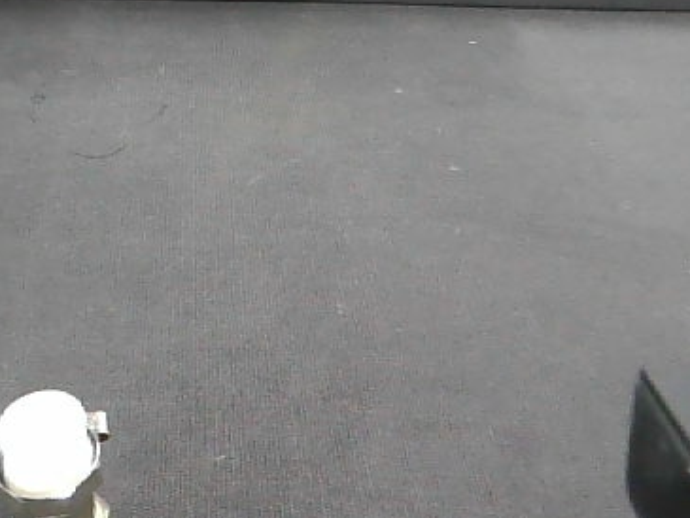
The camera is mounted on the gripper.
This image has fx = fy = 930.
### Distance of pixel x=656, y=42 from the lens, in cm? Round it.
Approx. 89 cm.

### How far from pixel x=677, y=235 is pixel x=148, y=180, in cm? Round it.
Approx. 37 cm.

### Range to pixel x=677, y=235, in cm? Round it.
Approx. 65 cm.

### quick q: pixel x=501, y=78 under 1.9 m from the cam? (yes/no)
Yes.

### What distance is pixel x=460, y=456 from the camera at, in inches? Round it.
Approx. 19 in.

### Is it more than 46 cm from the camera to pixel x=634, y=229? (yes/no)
Yes.

